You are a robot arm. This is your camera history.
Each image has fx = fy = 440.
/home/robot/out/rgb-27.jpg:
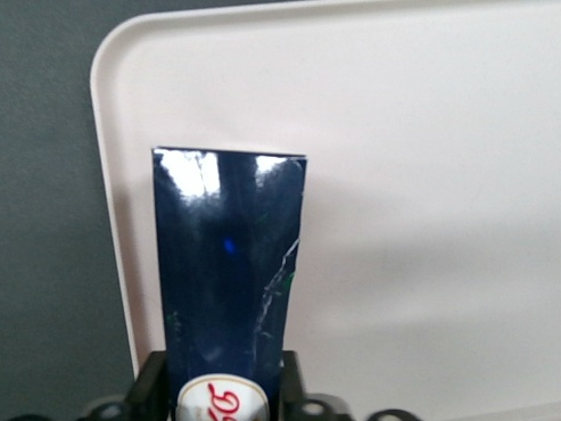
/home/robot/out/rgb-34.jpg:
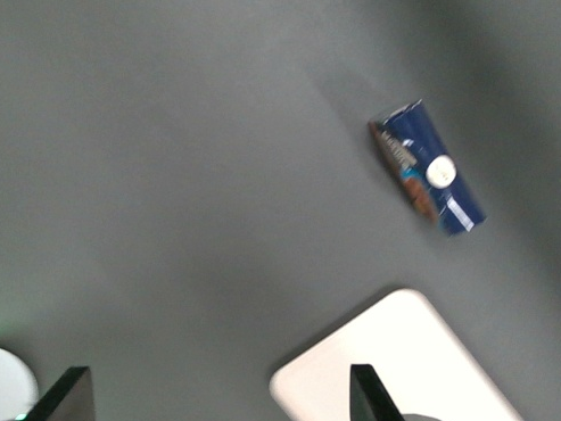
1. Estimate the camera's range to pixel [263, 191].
The depth is 54.8 cm.
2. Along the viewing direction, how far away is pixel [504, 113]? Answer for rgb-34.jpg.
53.9 cm from the camera.
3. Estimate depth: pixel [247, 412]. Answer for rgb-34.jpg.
I'd say 59.8 cm.
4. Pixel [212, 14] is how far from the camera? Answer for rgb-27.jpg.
19.2 cm.
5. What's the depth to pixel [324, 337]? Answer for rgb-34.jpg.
58.5 cm.
